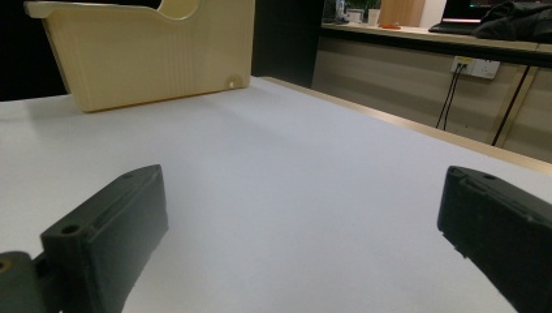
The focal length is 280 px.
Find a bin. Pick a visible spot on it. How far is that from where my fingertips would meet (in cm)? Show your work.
Where the fingertips would meet: at (297, 172), depth ≈ 11.2 cm
Bin: at (149, 50), depth ≈ 46.0 cm
Ahead = object depth - fingertip depth = 46.0 - 11.2 = 34.8 cm
Right of the fingertips ≈ -21.5 cm
Down from the fingertips ≈ -17.9 cm
Total distance = √(ahead² + right² + down²) = √(34.8² + (-21.5)² + (-17.9)²) = 44.7 cm
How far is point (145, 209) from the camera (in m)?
0.076
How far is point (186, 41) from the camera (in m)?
0.494
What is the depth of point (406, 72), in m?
1.542
